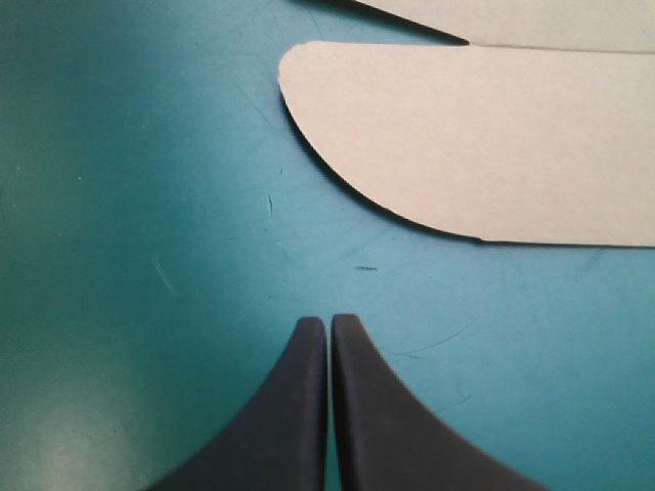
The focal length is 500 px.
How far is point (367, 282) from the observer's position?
0.710ft

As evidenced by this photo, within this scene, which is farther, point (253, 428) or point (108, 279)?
point (108, 279)

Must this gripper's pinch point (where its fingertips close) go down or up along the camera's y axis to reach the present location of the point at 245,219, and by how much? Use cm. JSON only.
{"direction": "up", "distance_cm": 3.2}

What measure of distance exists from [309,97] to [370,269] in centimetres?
8.6

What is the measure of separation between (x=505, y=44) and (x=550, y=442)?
0.182 metres

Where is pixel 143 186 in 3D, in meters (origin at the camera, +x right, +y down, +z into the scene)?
(-0.079, -0.015, 0.224)

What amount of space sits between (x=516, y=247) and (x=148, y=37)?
197 millimetres

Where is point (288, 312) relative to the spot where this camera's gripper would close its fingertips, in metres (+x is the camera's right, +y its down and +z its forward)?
(-0.016, 0.007, 0.091)

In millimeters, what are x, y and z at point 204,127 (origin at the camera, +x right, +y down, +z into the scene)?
(-55, -43, 233)

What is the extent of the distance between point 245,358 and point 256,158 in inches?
3.46

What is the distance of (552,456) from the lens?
20.0 cm

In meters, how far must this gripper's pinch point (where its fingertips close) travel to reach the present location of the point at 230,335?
0.098

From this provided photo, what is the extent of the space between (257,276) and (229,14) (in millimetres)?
131

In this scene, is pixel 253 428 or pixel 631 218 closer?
pixel 253 428

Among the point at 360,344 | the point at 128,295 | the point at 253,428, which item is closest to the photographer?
the point at 253,428

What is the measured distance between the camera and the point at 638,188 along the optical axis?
0.234m

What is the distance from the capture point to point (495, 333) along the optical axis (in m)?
0.213

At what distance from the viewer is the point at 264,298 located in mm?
213

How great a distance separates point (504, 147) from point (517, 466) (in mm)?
136

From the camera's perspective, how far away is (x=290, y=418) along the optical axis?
0.248 ft

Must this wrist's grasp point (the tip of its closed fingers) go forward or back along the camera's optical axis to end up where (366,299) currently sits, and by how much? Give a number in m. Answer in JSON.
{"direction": "forward", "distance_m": 0.095}

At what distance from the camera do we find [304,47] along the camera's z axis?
24.7 cm

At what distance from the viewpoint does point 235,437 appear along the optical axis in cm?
7.1

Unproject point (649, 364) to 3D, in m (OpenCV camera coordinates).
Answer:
(0.135, 0.060, 0.212)

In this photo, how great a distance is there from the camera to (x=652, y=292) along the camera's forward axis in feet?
0.726

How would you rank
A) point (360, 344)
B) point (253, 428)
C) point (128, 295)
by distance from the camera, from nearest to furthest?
point (253, 428) < point (360, 344) < point (128, 295)
